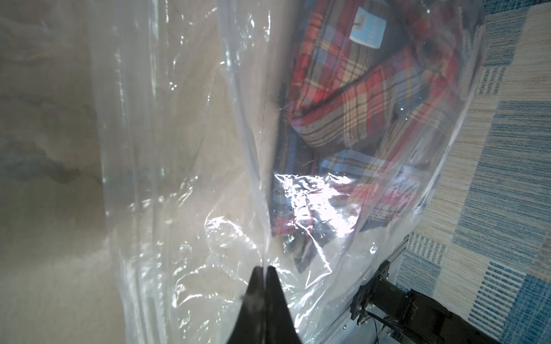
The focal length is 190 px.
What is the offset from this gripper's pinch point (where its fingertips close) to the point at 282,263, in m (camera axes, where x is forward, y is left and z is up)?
(0.100, -0.014, -0.041)

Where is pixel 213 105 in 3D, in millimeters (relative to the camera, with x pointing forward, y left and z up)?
(117, 33, 36)

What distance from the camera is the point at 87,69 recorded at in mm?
81

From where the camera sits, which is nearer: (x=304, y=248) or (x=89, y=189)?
(x=89, y=189)

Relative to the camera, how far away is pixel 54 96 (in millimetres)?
77

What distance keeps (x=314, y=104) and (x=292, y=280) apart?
181mm

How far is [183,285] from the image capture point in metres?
0.135

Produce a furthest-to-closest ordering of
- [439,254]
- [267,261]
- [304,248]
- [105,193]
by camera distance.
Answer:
[439,254]
[304,248]
[267,261]
[105,193]

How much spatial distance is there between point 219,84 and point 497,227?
78.5 cm

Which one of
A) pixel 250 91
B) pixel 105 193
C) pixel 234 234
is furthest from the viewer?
pixel 234 234

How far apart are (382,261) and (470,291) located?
0.322m

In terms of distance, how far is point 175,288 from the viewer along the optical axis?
13.2 centimetres

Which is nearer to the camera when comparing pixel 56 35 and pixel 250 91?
pixel 56 35

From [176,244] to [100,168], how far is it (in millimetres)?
61

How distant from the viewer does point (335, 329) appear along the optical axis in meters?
0.382

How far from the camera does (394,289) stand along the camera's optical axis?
44.7 cm

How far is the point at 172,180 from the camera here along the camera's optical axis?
0.114m

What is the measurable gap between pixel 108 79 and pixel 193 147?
0.048 meters

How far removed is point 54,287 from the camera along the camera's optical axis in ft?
0.302

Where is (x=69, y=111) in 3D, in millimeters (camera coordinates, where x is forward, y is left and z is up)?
(81, 84, 22)

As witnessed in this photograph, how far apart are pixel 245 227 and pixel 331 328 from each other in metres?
0.349

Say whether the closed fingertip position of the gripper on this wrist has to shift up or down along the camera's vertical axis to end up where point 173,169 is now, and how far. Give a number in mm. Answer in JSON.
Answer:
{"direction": "up", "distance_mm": 50}

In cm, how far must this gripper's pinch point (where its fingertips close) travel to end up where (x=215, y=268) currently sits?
7.1

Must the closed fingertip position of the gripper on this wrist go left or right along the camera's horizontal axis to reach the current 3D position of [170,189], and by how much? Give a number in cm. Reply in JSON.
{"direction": "left", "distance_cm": 5.8}

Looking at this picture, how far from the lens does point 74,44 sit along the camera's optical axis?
7.7 centimetres

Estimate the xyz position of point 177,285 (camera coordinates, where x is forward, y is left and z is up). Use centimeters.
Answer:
(13.2, 6.2, -7.6)

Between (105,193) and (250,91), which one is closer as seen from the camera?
(105,193)
